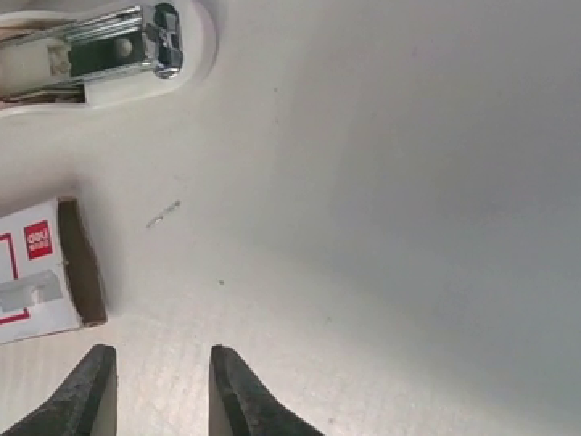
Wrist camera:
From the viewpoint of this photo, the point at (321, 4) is 17.5 cm away.
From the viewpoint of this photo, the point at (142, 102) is 19.3 cm away.
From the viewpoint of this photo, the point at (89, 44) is 18.2 cm away.
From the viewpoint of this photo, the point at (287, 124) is 17.9 cm away.
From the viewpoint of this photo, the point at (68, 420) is 9.2 cm away.
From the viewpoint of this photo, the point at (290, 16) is 17.7 cm away.
